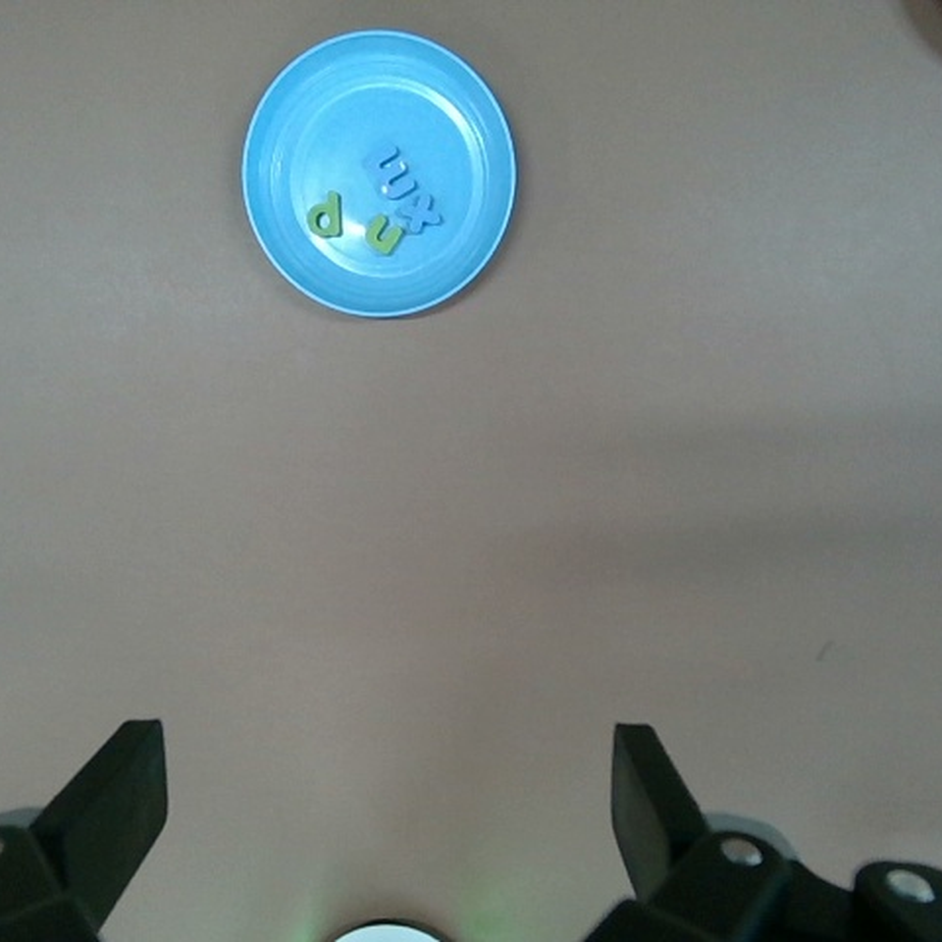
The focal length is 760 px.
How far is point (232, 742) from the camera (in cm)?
65.9
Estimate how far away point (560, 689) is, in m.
0.646
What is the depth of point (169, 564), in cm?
63.1
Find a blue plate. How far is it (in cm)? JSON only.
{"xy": [379, 161], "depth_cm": 56.6}
